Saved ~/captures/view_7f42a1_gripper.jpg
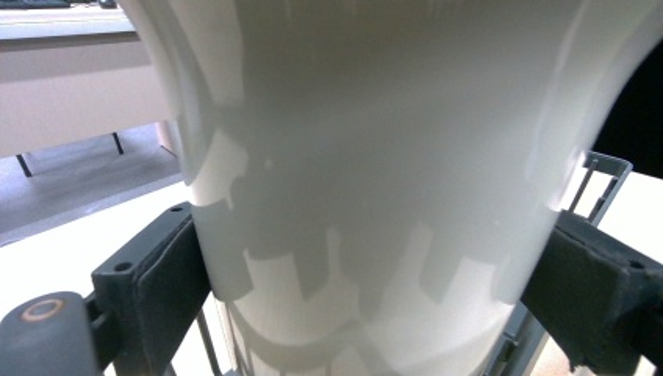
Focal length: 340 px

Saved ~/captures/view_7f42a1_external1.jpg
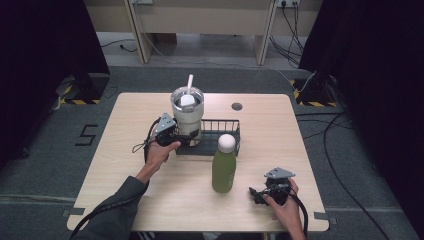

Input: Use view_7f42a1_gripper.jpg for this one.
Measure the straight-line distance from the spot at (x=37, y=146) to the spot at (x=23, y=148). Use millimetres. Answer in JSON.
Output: {"value_mm": 37}
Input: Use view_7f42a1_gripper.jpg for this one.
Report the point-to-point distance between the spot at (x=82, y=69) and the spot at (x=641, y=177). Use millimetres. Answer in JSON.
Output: {"value_mm": 1538}
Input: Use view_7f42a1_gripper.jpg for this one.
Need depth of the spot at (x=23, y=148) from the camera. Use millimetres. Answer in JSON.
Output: {"value_mm": 1177}
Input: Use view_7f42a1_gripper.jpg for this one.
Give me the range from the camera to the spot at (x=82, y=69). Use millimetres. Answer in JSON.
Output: {"value_mm": 1195}
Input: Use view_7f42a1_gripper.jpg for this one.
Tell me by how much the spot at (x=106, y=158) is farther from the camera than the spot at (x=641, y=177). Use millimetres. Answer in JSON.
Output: {"value_mm": 1507}
